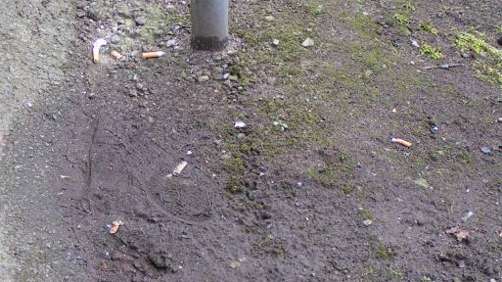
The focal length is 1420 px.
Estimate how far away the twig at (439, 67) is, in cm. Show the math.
Endpoints: (421, 68), (462, 65)
Real size ≈ 6.7 cm
Apparent size = √((462 - 421)² + (68 - 65)²) = 41 px
Depth = focal length · real size / apparent size = 1420 · 6.7 / 41 = 232.0 cm
